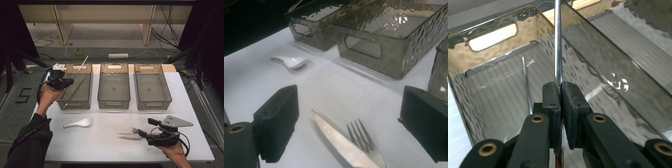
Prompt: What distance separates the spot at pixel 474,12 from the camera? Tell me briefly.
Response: Maybe 138.4 cm.

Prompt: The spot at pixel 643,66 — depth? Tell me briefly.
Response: Its depth is about 29.0 cm.

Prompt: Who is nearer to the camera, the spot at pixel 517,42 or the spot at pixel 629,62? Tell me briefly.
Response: Should be the spot at pixel 629,62.

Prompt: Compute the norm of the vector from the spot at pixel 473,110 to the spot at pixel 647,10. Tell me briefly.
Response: Around 35.0 cm.

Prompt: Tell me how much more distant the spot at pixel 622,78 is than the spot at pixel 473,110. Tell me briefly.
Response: About 3.4 cm.

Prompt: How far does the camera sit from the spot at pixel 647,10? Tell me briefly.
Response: Maybe 30.4 cm.

